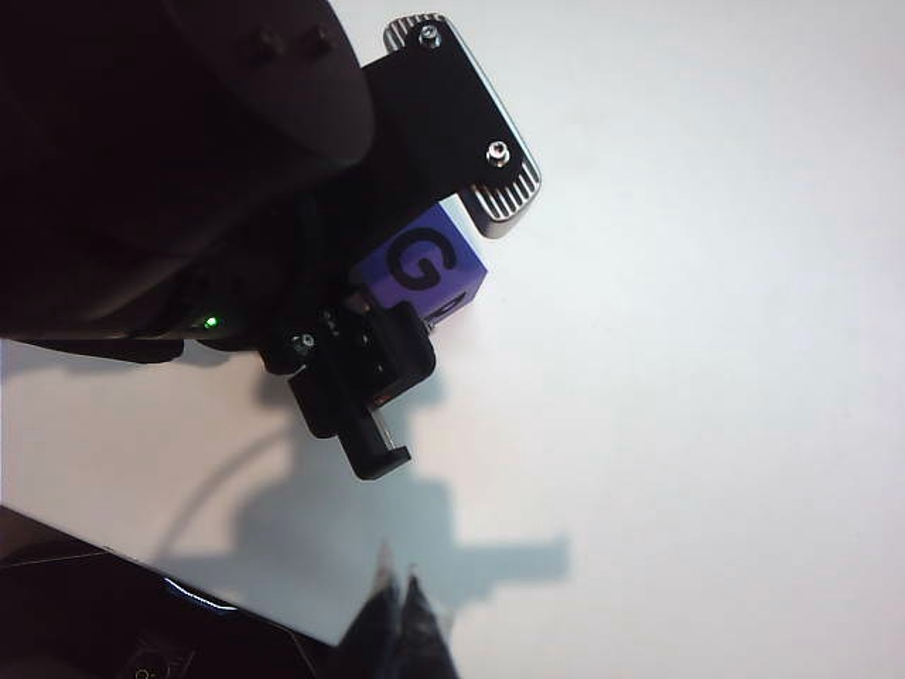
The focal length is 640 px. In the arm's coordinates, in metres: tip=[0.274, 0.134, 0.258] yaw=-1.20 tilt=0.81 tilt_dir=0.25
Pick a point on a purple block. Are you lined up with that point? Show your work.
Purple block: pixel (429, 268)
Going straight down, the gripper lands at: (386, 529)
Gap right in the picture ≈ 0.013 m
Gap up in the picture ≈ 0.117 m
Picture right, in the arm's axes = (cos(yaw), sin(yaw)) = (cos(-1.20), sin(-1.20)) = (0.362, -0.932)
Picture up, in the arm's axes = (-sin(yaw), cos(yaw)) = (0.932, 0.362)
Move = gap right · picture right + gap up · picture up = 0.013 · (0.362, -0.932) + 0.117 · (0.932, 0.362) = (0.114, 0.030) m
Target = tip + move = (0.274, 0.134) + (0.114, 0.030) = (0.388, 0.164) m
Distance to move = √(0.114² + 0.030²) = 0.118 m
Lined up (within 0.02 m)? 0.118 ≥ 0.02, so no
